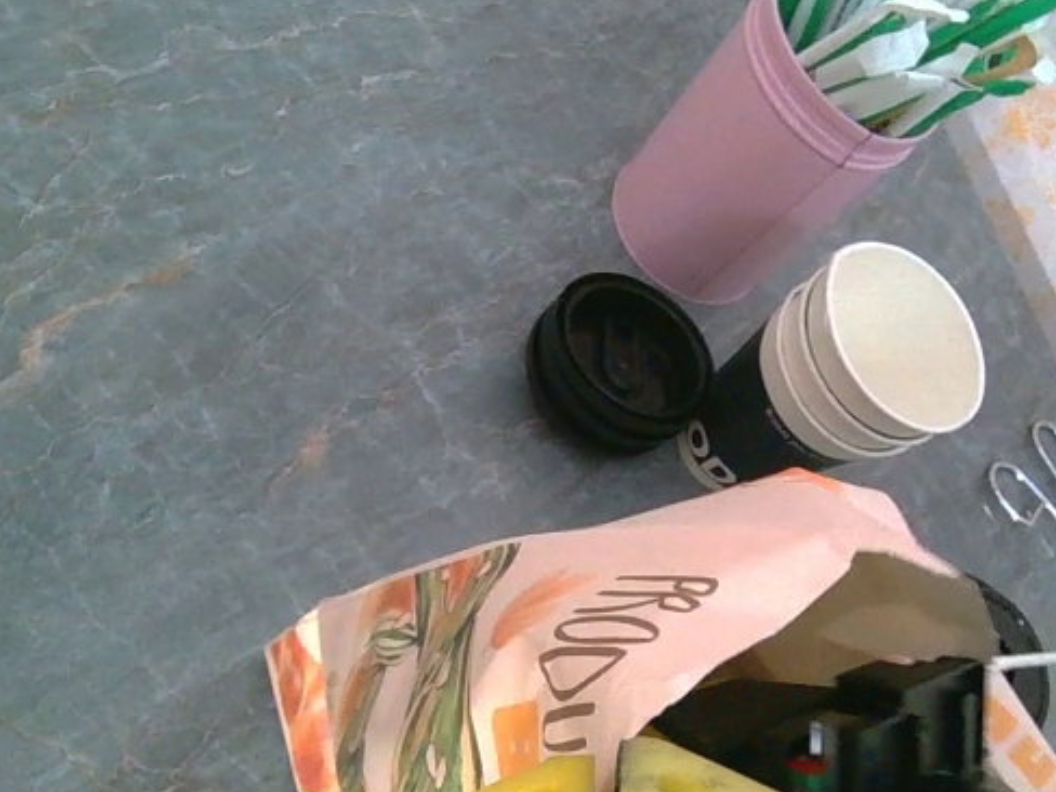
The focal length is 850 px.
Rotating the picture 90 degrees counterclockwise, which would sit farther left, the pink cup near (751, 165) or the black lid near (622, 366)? the pink cup
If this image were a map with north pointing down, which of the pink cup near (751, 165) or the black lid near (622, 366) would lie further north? the black lid
